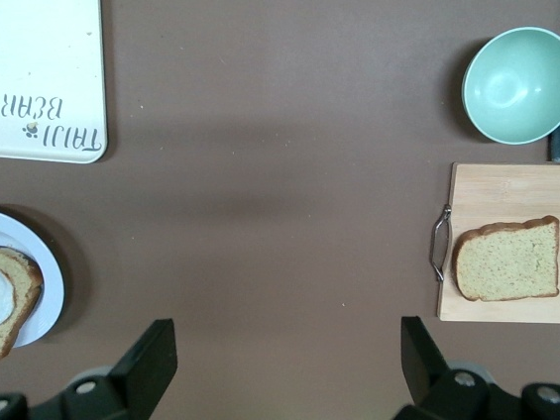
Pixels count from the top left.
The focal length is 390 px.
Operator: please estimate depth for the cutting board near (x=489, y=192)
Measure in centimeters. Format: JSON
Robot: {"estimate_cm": 51.9}
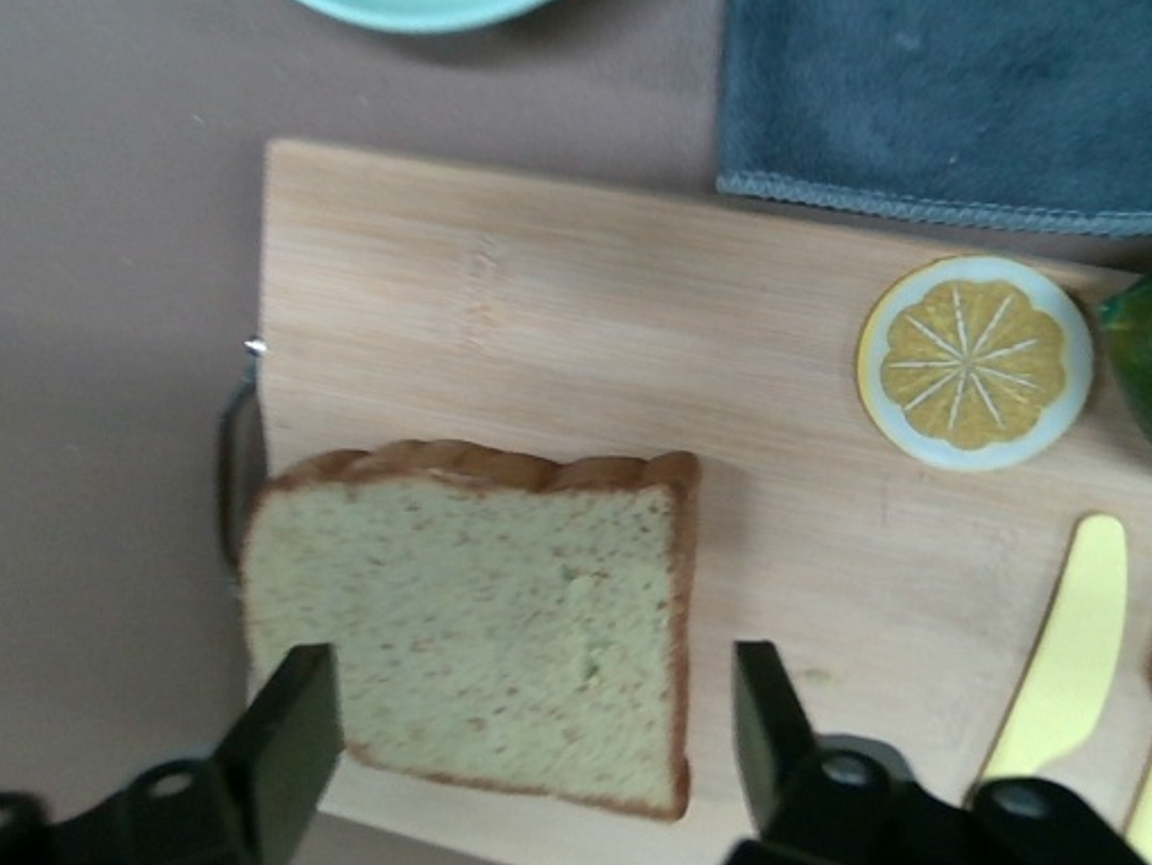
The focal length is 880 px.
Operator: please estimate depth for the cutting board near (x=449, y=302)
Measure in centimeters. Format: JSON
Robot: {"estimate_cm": 25.7}
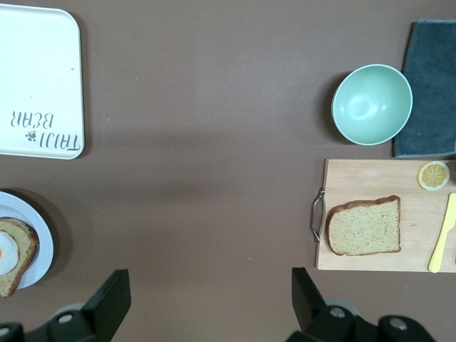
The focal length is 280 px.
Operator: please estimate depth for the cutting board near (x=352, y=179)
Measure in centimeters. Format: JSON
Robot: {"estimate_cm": 53.4}
